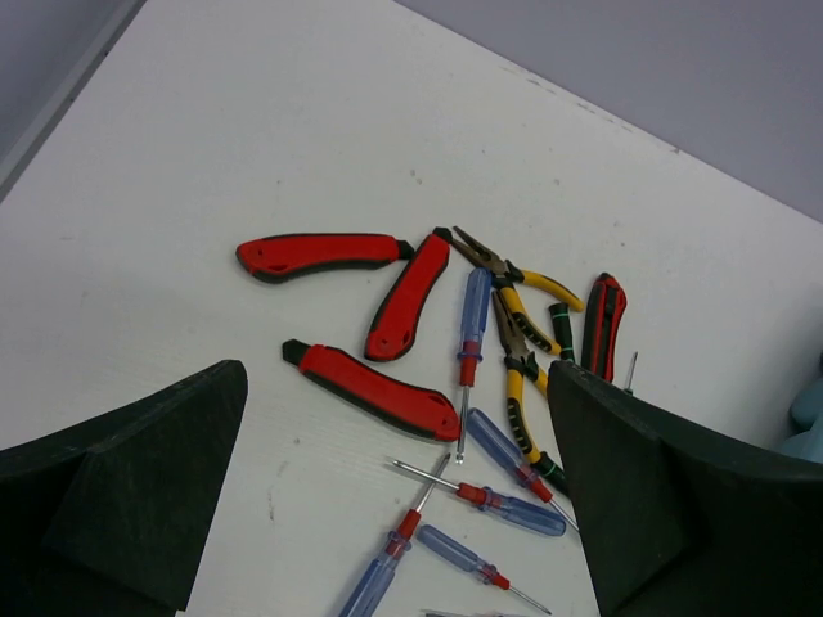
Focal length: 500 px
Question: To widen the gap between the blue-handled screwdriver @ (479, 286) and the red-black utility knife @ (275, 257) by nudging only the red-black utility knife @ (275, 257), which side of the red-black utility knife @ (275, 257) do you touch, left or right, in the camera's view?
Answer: Right

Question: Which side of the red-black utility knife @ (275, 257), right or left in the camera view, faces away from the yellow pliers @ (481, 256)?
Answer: Left

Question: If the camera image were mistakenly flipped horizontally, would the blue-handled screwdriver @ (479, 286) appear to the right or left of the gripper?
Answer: Left

